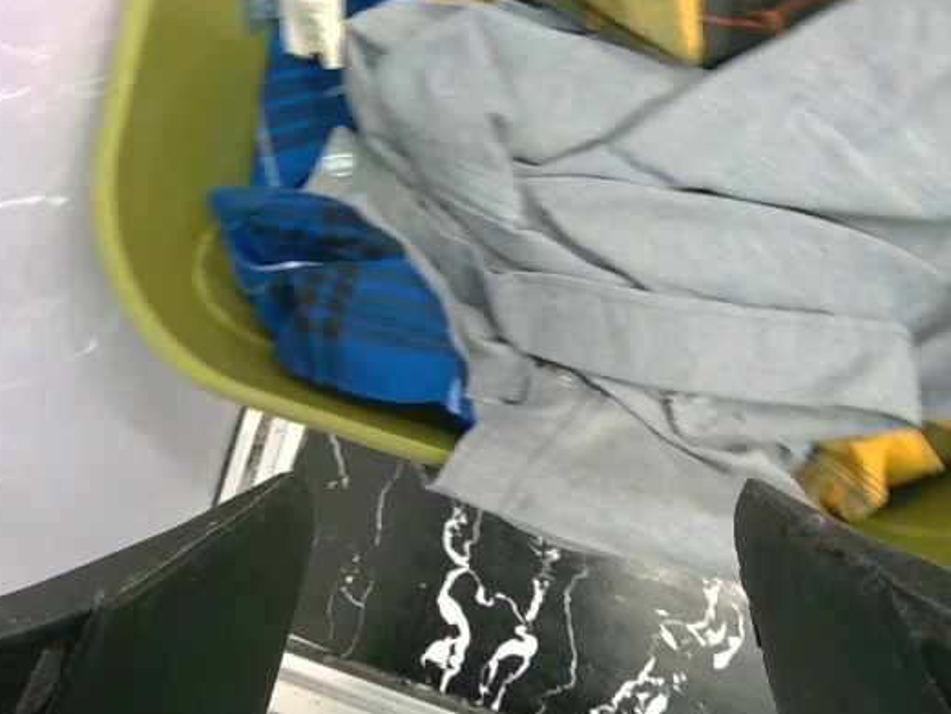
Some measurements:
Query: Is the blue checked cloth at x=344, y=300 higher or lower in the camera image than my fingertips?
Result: higher
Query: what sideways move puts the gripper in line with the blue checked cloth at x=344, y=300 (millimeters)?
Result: left by 66 millimeters
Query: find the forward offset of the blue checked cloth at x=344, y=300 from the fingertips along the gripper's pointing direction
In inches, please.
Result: approximately 4.4 inches
